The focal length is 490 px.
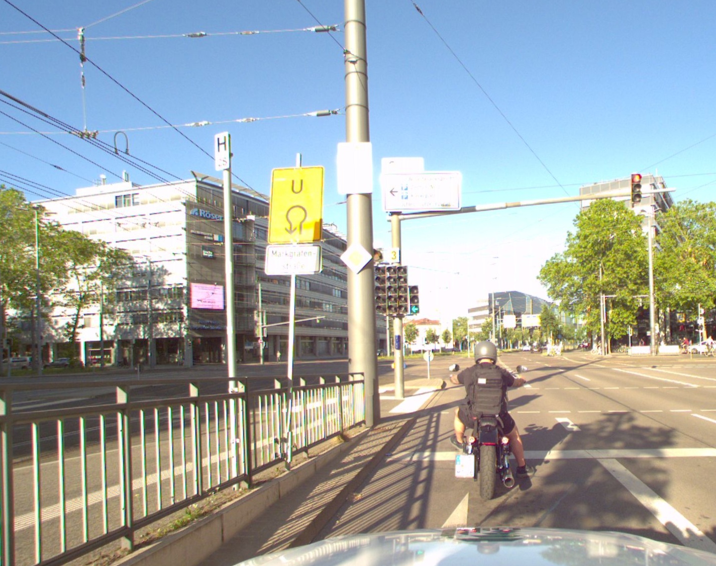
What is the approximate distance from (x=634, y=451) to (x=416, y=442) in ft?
10.8

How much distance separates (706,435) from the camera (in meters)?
6.63

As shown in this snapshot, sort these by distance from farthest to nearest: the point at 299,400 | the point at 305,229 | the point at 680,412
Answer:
the point at 299,400, the point at 680,412, the point at 305,229

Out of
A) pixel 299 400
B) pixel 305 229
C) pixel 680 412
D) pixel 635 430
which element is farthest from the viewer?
pixel 299 400

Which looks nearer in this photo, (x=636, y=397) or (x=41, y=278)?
(x=636, y=397)

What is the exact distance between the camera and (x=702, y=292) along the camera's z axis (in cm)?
5071

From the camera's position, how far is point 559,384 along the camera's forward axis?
1679 cm

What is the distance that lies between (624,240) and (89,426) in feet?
208

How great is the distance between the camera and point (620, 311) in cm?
5749

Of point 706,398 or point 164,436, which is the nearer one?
point 164,436

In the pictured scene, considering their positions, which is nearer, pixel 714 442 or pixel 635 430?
pixel 714 442

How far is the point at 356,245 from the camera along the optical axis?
9.21 metres

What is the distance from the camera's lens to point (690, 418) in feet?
27.2

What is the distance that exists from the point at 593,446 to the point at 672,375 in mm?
16995

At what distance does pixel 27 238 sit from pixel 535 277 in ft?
195

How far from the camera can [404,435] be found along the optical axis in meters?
8.18

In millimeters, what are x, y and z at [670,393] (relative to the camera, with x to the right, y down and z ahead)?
(9233, 3160, 12547)

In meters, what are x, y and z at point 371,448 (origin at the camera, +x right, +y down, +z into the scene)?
(0.21, 2.25, 6.69)

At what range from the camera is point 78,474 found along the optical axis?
5.59 m

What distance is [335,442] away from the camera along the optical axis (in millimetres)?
6759

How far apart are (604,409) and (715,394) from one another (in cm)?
517

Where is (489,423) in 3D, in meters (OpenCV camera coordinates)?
(1.33, 1.39, 4.67)

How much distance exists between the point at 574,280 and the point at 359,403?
56.0 metres
